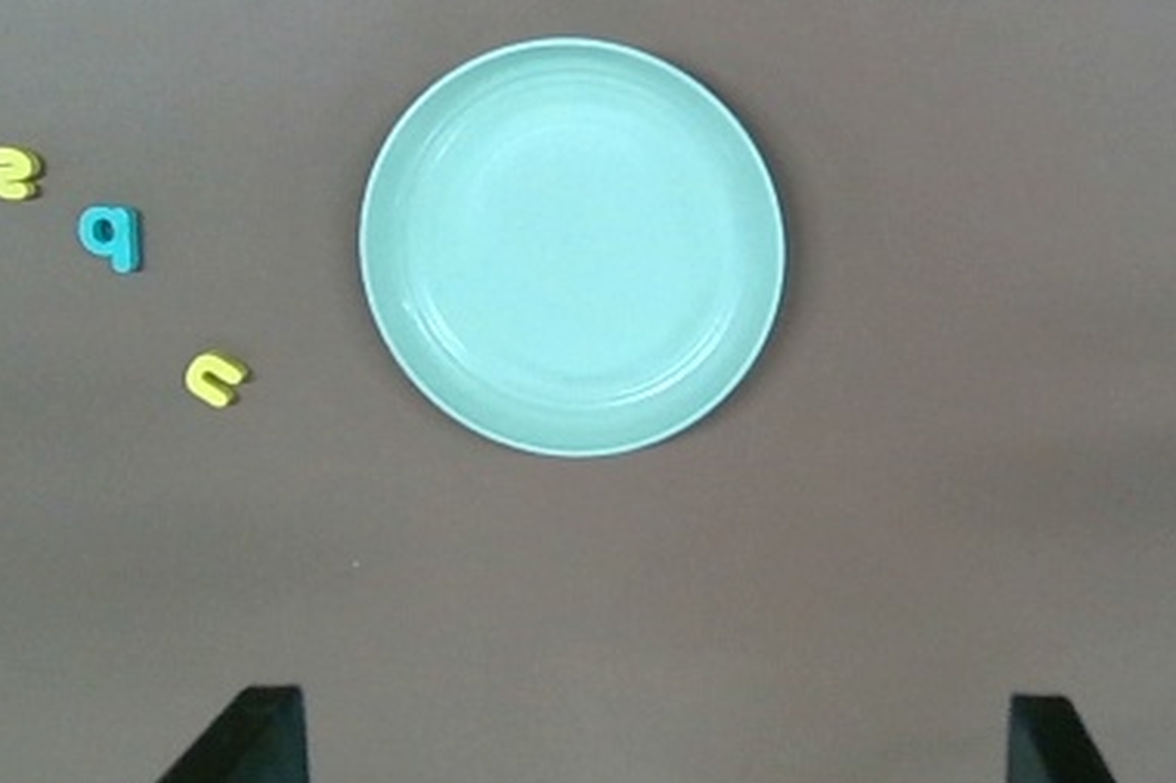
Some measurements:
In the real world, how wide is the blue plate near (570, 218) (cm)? 19.9 cm
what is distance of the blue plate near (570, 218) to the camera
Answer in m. 0.576 m
